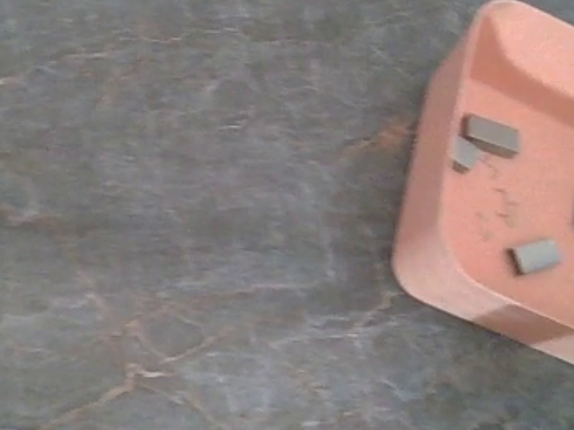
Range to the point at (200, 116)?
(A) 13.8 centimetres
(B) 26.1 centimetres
B
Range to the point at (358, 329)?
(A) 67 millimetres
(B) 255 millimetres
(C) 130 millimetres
B
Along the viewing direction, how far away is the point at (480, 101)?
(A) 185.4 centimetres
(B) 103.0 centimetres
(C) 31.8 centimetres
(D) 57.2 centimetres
C
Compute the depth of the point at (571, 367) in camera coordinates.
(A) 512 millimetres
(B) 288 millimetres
B
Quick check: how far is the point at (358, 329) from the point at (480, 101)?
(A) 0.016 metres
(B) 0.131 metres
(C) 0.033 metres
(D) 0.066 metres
B
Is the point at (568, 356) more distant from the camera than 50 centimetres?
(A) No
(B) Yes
A
